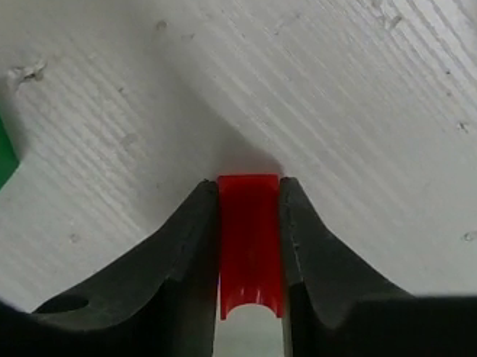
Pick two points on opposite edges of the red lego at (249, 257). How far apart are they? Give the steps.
Physical span ~ 3.3 cm
Opposite edges: (246, 174), (252, 303)
Span in pixels = sqrt((252 - 246)**2 + (303 - 174)**2) = 129 px
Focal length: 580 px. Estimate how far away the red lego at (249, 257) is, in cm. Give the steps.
Depth = focal length * physical span / span in pixels = 580 * 3.3 / 129 = 14.8 cm
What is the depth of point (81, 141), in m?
0.14
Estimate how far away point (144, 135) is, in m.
0.15
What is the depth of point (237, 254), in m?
0.14
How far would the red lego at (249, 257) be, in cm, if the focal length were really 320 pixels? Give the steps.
Depth = focal length * physical span / span in pixels = 320 * 3.3 / 129 = 8.2 cm
